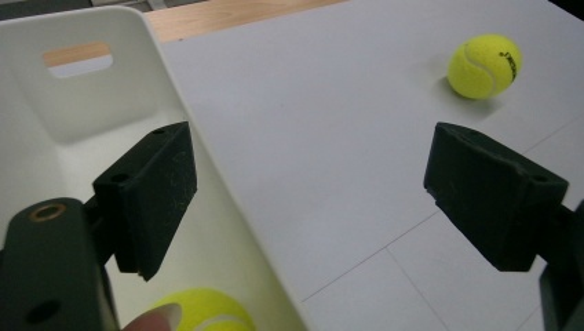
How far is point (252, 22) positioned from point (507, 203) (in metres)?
0.370

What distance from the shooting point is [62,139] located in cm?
23.8

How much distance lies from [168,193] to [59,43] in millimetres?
188

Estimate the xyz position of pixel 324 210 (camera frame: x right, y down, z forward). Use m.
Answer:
(0.026, 0.036, 0.240)

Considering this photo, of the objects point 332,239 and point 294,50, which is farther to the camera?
point 294,50

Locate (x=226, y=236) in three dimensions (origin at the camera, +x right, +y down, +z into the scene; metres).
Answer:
(-0.045, 0.049, 0.207)

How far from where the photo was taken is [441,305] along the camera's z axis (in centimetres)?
20.7

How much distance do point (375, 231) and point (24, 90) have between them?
0.272m

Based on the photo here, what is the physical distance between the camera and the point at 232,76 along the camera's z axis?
315mm

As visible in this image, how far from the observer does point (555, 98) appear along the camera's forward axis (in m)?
0.362

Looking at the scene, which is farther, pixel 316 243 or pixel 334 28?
pixel 334 28

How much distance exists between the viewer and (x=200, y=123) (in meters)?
0.275

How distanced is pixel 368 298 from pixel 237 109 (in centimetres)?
19.8

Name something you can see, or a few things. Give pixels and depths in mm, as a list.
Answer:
- binned ball [207, 313]: 179 mm
- loose ball [484, 65]: 296 mm

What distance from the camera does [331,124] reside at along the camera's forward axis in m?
0.292

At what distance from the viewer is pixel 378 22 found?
406 mm

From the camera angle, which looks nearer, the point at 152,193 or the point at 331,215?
the point at 152,193

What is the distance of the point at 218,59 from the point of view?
1.073 feet
